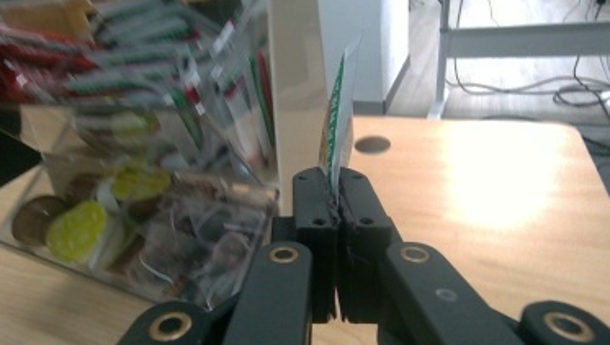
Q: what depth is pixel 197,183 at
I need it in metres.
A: 0.310 metres.
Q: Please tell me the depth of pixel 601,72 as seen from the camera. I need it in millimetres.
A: It's 2011 millimetres away.
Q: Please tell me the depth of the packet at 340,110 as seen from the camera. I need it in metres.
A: 0.099 metres or so.
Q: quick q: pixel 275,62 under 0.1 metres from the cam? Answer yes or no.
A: No.
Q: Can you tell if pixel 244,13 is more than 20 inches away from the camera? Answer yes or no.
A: No.
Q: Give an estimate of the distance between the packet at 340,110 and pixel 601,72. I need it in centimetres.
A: 257.6 centimetres or so.
